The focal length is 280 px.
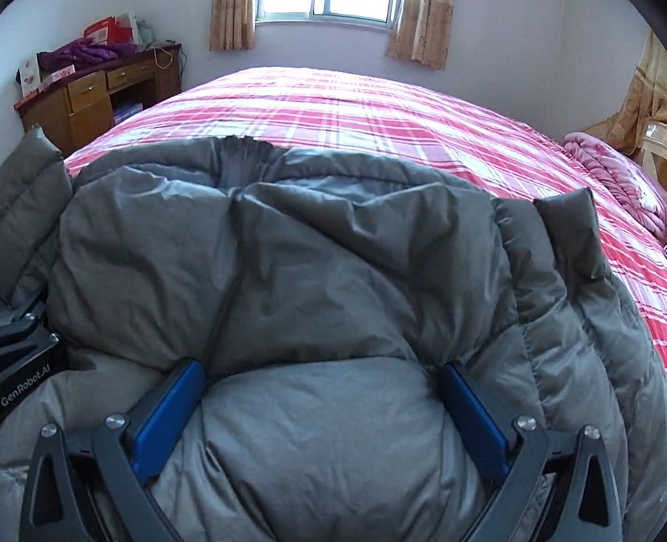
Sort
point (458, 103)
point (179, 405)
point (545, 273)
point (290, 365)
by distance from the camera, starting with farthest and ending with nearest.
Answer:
point (458, 103) > point (545, 273) > point (290, 365) > point (179, 405)

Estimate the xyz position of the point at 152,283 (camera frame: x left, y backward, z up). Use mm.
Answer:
(70, -92, -4)

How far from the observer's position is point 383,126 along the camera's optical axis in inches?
14.37

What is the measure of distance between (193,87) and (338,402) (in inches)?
89.13

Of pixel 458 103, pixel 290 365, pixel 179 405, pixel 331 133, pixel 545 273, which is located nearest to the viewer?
pixel 179 405

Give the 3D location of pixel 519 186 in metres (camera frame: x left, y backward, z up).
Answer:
(-0.251, -0.306, 0.116)

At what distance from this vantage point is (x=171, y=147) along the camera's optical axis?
0.123m

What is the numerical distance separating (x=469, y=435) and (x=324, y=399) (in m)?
0.052

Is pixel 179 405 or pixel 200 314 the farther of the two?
pixel 200 314

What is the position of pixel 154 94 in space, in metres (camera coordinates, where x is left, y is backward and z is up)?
(1.139, -1.274, 1.177)

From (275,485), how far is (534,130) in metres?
1.405

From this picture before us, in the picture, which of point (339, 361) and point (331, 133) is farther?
point (331, 133)

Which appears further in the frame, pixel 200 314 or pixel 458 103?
pixel 458 103

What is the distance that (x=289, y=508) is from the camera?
62 millimetres

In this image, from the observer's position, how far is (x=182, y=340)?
0.316ft

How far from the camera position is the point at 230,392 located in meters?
0.092

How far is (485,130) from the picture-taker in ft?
1.723

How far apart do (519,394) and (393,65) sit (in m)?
1.969

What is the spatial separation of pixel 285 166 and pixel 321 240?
2.17 inches

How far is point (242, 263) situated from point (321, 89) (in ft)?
2.027

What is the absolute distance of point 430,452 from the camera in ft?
0.249

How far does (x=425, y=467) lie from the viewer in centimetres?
7.2

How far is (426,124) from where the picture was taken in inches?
16.72
